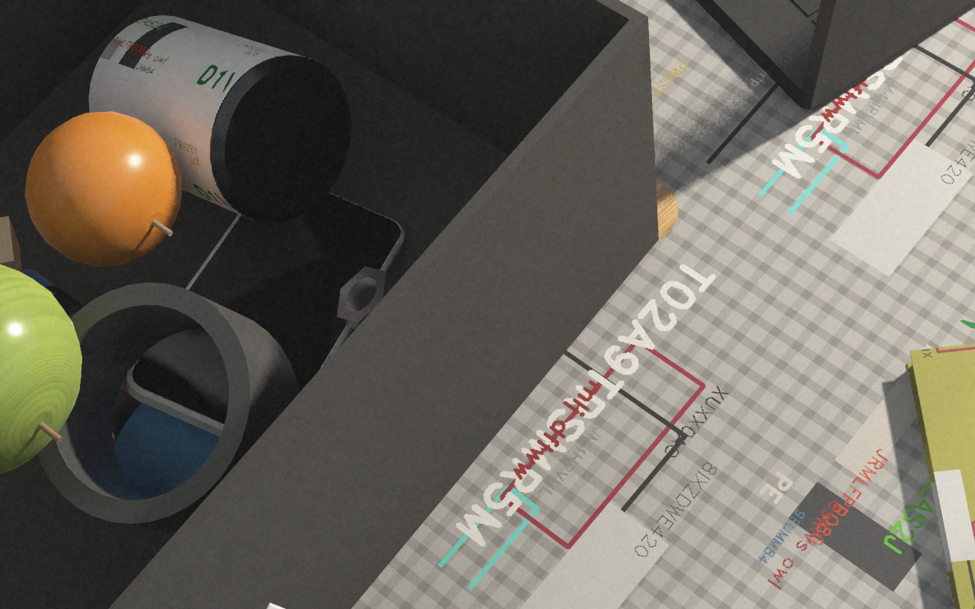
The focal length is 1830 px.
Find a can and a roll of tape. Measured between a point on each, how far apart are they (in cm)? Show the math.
Can: at (230, 113), depth ~ 76.4 cm
Roll of tape: at (104, 371), depth ~ 74.4 cm
Difference across the image ~ 11.7 cm
Depth difference = 76.4 - 74.4 = 2.0 cm
Straight-line distance = sqrt(difference across the image**2 + depth difference**2) = sqrt(11.7**2 + 2.0**2) = 11.9 cm
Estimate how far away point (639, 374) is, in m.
0.808
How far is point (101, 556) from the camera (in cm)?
79.1
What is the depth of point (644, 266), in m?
0.833
